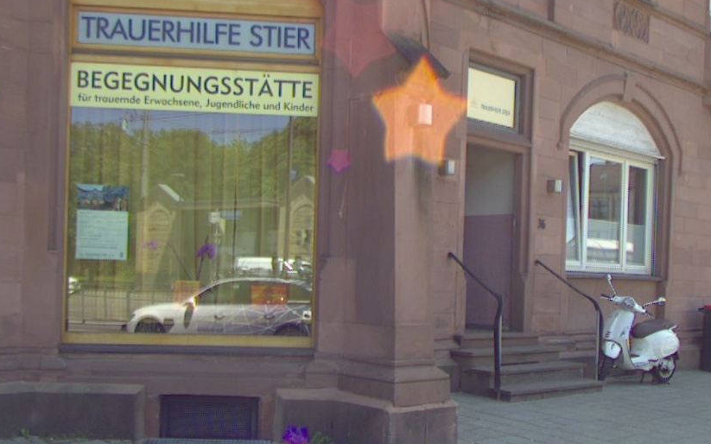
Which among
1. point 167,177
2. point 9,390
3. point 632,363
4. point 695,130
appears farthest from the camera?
point 695,130

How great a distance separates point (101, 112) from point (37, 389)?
2439 millimetres

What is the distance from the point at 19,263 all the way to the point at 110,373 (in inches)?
43.0

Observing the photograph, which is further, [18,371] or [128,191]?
[128,191]

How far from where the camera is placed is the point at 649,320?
11.8m

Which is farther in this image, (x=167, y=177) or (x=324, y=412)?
(x=167, y=177)

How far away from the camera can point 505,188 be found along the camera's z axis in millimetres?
11603

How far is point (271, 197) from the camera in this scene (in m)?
7.55

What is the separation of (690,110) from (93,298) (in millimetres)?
10635

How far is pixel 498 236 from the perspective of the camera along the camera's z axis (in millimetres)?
11645

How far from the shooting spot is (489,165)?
11.8 m

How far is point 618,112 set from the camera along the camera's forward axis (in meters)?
13.2

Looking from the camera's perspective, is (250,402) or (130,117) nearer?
(250,402)

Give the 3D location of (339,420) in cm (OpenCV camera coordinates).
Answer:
(-13, 151, 670)

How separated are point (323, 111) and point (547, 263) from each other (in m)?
5.20

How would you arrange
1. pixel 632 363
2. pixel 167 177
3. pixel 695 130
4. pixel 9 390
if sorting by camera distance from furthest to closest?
pixel 695 130
pixel 632 363
pixel 167 177
pixel 9 390

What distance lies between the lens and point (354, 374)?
22.2 feet

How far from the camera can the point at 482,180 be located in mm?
11908

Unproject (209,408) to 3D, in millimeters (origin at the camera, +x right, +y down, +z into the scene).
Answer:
(-1195, 1460, 6857)

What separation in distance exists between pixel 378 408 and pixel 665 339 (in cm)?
666

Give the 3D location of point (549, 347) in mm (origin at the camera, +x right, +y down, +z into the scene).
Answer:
(2407, 1516, 10779)

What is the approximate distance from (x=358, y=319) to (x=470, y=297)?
17.2 feet

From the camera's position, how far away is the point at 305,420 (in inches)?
264
